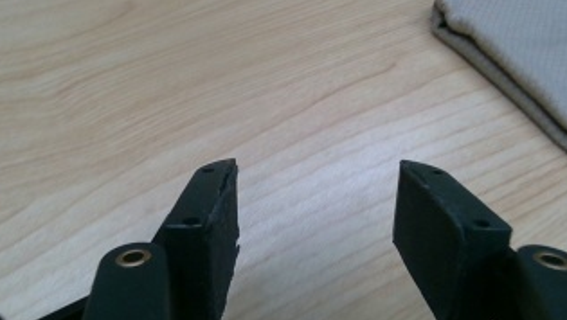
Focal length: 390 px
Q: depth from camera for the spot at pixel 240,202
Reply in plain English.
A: That's 13.6 centimeters.
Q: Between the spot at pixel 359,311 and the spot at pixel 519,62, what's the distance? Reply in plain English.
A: That's roughly 13.4 centimeters.
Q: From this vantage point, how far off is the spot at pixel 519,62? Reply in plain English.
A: Looks like 17.5 centimeters.
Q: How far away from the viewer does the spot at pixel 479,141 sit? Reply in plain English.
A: 15.6 centimeters or so.
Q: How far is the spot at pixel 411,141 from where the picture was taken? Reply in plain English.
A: 15.4 centimeters or so.
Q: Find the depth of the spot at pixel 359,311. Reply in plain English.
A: I'd say 11.6 centimeters.
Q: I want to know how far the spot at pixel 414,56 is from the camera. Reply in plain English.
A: Its depth is about 18.2 centimeters.
